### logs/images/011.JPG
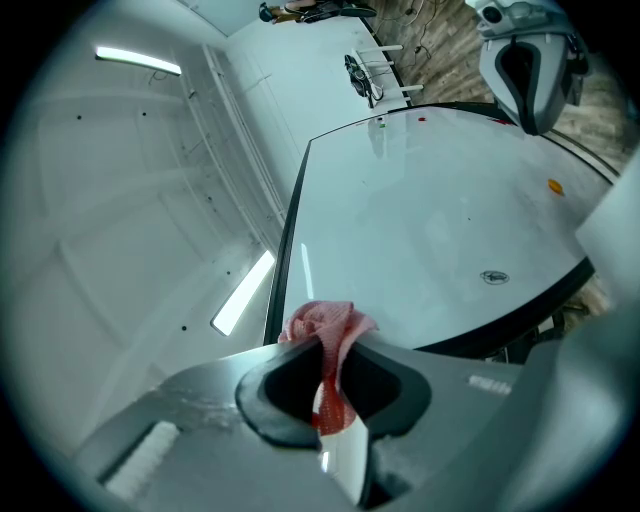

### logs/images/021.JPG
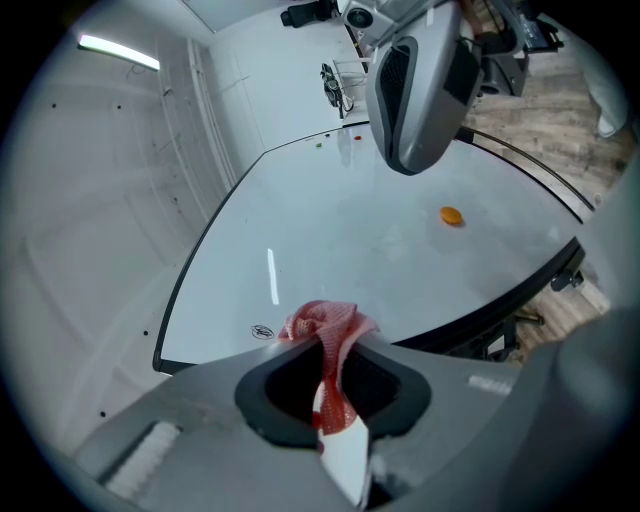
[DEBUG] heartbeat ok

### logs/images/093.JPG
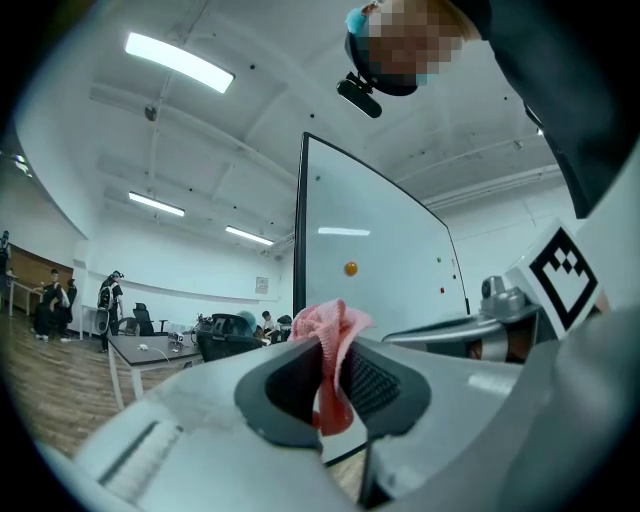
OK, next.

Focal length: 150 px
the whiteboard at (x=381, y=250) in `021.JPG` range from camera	15.9 cm
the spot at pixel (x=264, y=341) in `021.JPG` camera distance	12.7 cm
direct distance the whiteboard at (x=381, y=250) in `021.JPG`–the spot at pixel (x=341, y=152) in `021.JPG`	43.3 cm
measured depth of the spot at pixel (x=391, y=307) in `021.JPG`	12.0 cm
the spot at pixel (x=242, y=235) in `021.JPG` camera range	25.4 cm
